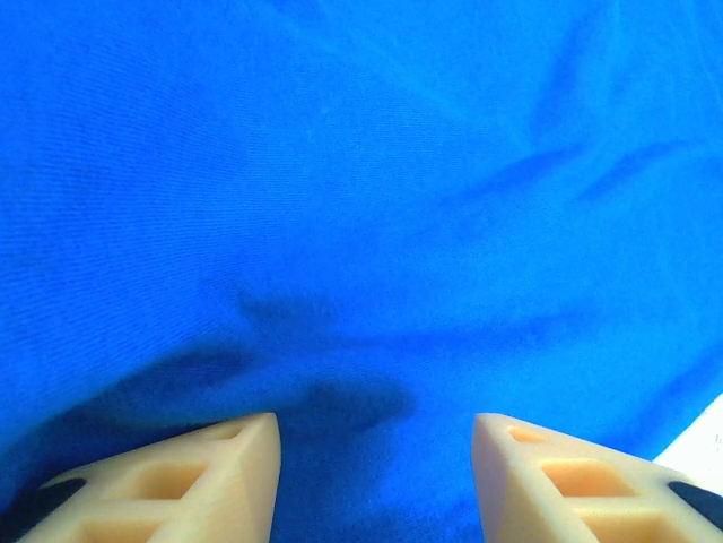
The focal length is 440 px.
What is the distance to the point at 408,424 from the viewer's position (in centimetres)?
10.8

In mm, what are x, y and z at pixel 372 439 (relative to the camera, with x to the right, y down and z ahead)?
(1, 39, 104)

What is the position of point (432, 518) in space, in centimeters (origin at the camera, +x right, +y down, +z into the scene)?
(1.6, 6.0, 10.8)

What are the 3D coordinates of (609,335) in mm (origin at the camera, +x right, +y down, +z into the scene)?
(83, 22, 150)

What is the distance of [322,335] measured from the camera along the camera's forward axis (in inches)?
3.90

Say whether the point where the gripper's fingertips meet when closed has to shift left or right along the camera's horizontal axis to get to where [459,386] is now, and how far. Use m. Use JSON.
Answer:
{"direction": "right", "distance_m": 0.023}

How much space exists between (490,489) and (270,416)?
0.044 metres

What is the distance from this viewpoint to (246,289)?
0.089 m

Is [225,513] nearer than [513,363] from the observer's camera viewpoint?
Yes

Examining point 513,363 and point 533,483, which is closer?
point 533,483

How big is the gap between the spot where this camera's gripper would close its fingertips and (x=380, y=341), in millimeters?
23

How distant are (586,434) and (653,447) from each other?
0.035m

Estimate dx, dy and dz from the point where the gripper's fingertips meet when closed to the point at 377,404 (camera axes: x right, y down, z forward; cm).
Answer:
(0.1, -0.4, 1.1)

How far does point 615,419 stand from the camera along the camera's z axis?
0.147 m

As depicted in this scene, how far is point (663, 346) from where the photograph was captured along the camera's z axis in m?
0.167

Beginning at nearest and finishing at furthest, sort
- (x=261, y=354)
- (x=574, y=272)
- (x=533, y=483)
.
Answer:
(x=533, y=483), (x=261, y=354), (x=574, y=272)

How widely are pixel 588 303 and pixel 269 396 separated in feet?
0.365

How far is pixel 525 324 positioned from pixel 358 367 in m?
0.059

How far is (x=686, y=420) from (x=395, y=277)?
0.457ft

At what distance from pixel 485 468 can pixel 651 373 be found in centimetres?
11.2

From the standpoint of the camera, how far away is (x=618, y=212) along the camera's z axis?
0.163m

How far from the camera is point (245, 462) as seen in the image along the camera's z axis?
0.073m

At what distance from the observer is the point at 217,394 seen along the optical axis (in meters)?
0.085

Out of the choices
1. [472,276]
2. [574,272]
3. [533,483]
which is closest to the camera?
[533,483]

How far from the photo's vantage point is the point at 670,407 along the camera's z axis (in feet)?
0.535

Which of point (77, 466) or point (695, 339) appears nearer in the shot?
point (77, 466)

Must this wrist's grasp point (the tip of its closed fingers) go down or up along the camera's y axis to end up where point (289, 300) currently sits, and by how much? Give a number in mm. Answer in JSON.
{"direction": "up", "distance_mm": 29}
